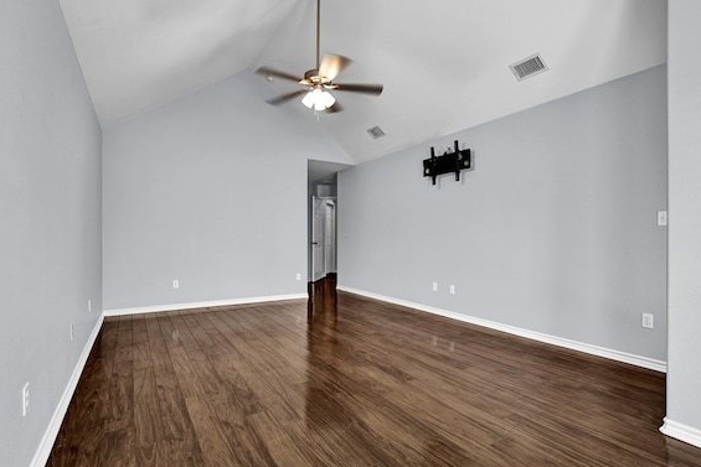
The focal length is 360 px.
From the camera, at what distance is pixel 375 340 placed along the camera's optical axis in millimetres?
3748

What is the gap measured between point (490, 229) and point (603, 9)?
226cm

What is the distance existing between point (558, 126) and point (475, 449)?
3197 millimetres

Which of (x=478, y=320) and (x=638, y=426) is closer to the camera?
(x=638, y=426)

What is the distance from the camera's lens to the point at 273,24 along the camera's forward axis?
417cm

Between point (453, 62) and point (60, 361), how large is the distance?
4133 mm

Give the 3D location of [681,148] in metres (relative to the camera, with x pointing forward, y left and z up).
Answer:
(2.01, -1.81, 0.47)

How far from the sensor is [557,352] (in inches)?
134

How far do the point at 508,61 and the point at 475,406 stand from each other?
3116mm

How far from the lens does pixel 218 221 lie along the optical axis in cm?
543

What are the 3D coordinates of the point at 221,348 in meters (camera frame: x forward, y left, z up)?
(3.40, 1.24, -1.11)

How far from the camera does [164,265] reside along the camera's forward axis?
16.4ft

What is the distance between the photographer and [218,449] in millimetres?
1808

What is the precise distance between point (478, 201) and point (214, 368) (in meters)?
3.46

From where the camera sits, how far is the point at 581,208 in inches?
136

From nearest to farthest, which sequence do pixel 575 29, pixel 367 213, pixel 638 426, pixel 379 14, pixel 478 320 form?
pixel 638 426 < pixel 575 29 < pixel 379 14 < pixel 478 320 < pixel 367 213

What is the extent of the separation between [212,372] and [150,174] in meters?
3.33

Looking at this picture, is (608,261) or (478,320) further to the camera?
(478,320)

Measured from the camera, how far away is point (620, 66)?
3.12 meters

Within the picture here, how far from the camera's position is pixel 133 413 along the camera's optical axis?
85.1 inches

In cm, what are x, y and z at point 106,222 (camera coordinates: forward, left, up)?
(464, 321, 14)

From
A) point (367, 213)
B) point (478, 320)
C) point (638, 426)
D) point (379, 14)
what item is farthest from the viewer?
point (367, 213)

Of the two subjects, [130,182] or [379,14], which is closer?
[379,14]
